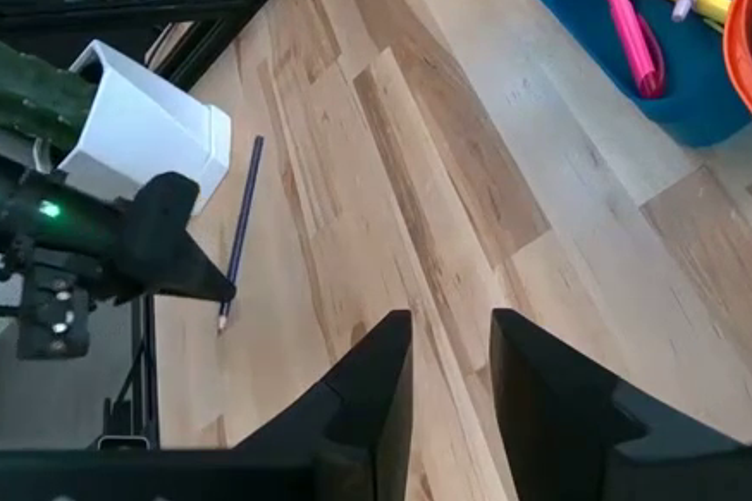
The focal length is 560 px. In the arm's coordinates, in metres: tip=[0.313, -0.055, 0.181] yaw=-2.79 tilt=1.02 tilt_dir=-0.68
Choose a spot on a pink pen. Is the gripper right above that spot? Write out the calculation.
Pink pen: at (632, 30)
Spot straight below the gripper: (709, 433)
Error right in the image ≈ 0.013 m, after correcting for the viewing angle (in raw pixels, the point is left of the landing spot)
Error up in the image ≈ 0.208 m
Image right, in the arm's axes = (cos(yaw), sin(yaw)) = (cos(-2.79), sin(-2.79)) = (-0.939, -0.344)
Image up, in the arm's axes = (-sin(yaw), cos(yaw)) = (0.344, -0.939)
Move = error right × image right + error up × image up = 0.013 × (-0.939, -0.344) + 0.208 × (0.344, -0.939) = (0.059, -0.200) m
Target = tip + move = (0.313, -0.055) + (0.059, -0.200) = (0.372, -0.255) m
Length of the move = √(0.059² + (-0.200)²) = 0.209 m
Lined up (within 0.02 m)? 0.209 ≥ 0.02, so no
